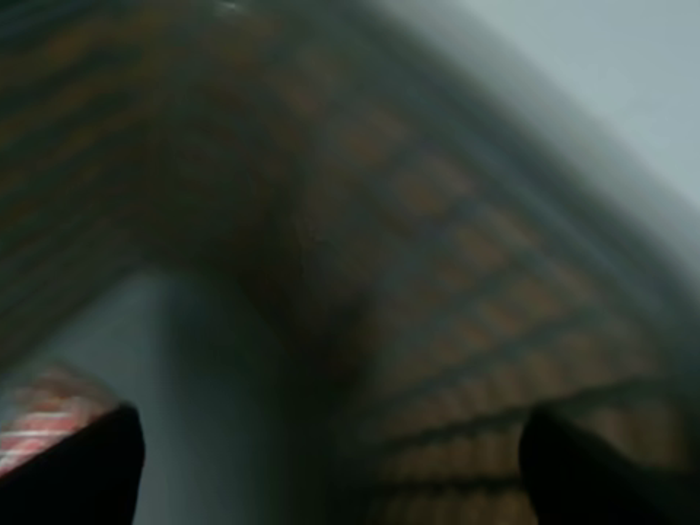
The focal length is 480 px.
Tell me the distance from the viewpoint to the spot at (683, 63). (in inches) 15.3 in
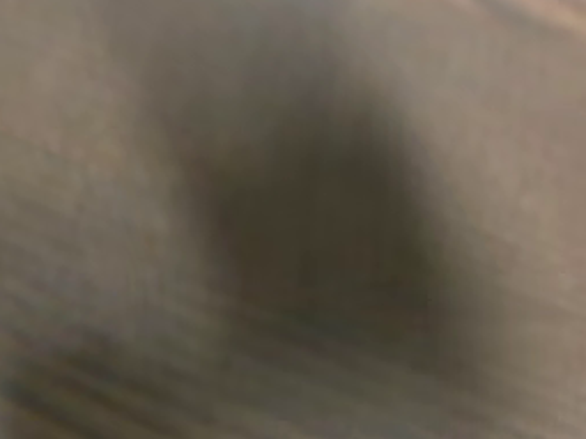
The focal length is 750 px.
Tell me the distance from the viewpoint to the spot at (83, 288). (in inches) 8.1 in
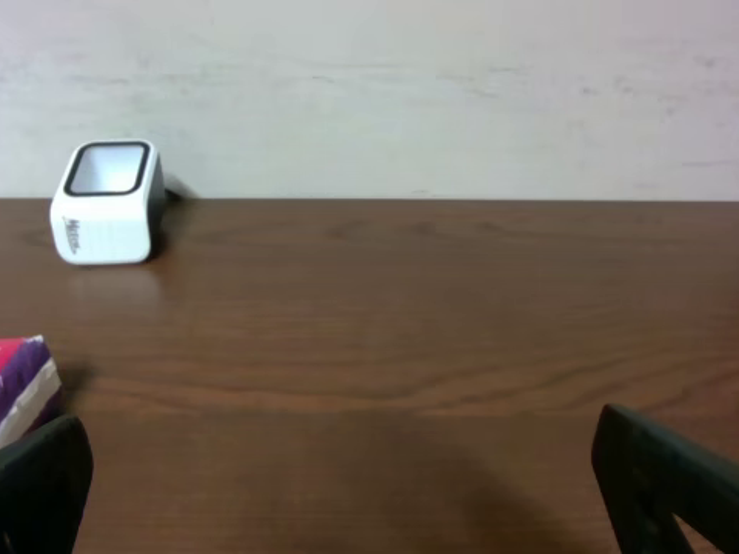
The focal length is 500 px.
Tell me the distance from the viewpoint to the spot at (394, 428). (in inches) 12.0 in
